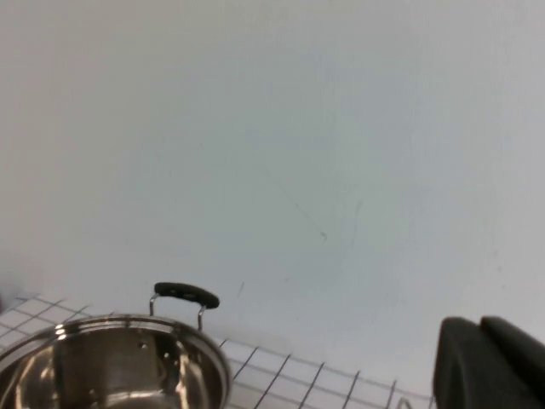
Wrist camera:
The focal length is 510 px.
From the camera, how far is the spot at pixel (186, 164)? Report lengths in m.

Around 0.660 m

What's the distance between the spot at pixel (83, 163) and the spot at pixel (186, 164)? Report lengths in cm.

Around 16.4 cm

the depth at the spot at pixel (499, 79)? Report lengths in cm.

Around 48.7 cm

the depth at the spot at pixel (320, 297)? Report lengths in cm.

Around 65.3 cm

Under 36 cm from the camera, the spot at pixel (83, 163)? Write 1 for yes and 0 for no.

0

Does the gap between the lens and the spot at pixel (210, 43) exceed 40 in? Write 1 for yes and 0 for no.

0

